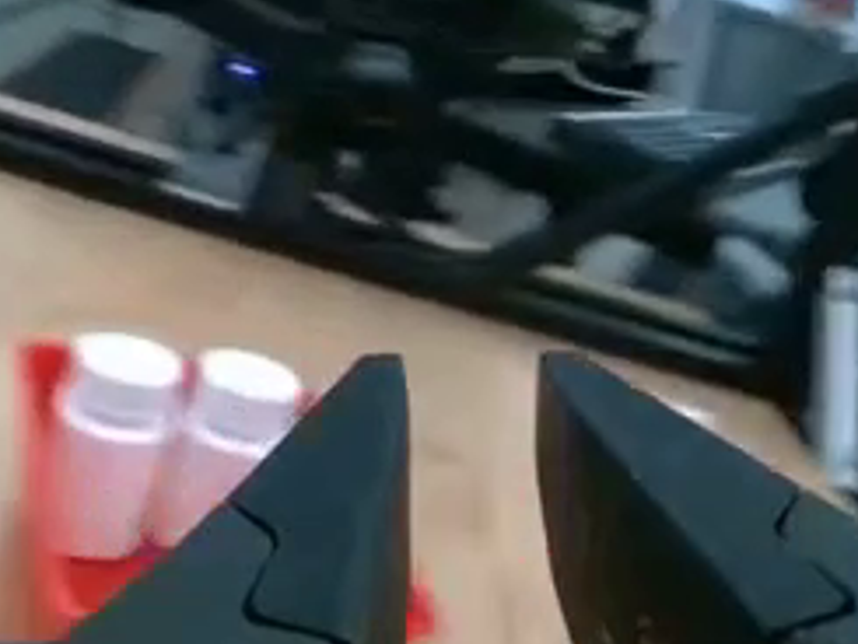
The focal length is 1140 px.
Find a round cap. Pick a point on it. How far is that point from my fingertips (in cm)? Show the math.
Where the fingertips would meet: pixel (464, 387), depth ~ 11.0 cm
Round cap: pixel (246, 386), depth ~ 39.4 cm
Ahead = object depth - fingertip depth = 39.4 - 11.0 = 28.4 cm
Right of the fingertips ~ -4.9 cm
Down from the fingertips ~ 5.0 cm
Straight-line distance = sqrt(ahead**2 + right**2 + down**2) = sqrt(28.4**2 + (-4.9)**2 + 5.0**2) = 29.3 cm
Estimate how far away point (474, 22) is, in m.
0.598
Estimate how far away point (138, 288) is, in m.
0.628
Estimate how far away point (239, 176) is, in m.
0.793
